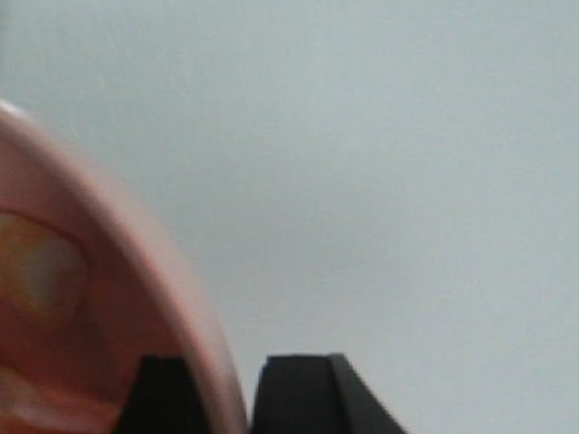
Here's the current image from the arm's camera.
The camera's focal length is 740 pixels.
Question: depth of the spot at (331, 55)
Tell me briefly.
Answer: The depth is 269 mm.

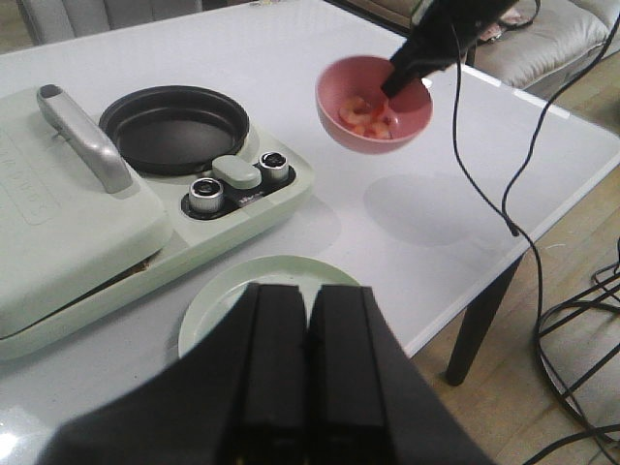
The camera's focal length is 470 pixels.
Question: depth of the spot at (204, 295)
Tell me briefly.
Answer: The depth is 446 mm.

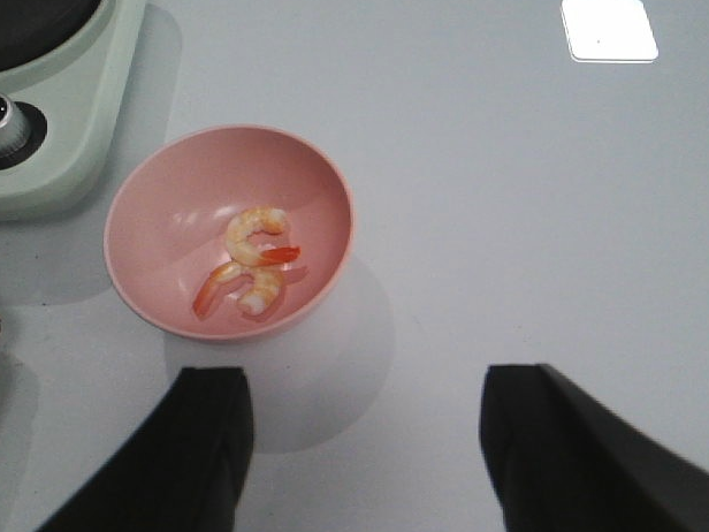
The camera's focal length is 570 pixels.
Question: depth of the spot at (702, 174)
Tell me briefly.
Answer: The depth is 398 mm.

